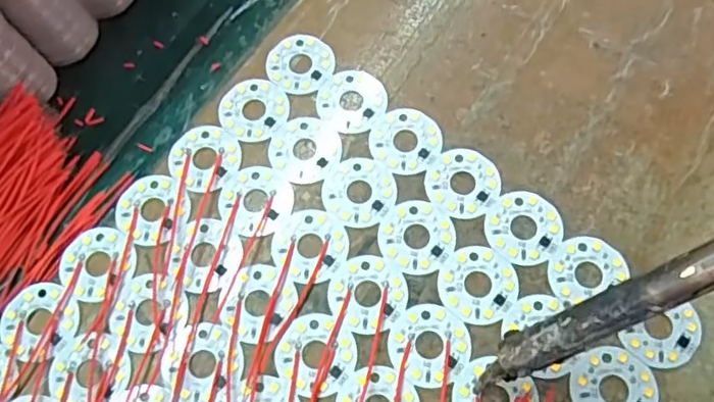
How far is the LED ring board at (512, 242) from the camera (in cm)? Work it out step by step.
Opposite edges: (483, 228), (564, 228)
Physical size ≈ 3.2 cm
Size in the image = 564 − 483 = 81 px
Focal length ≈ 630 px
Distance = focal length × physical size ÷ size in the image = 630 × 3.2 ÷ 81 = 24.9 cm
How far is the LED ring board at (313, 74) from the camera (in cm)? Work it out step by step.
Opposite edges: (265, 65), (335, 65)
Physical size ≈ 3.2 cm
Size in the image = 335 − 265 = 70 px
Distance = focal length × physical size ÷ size in the image = 630 × 3.2 ÷ 70 = 28.8 cm
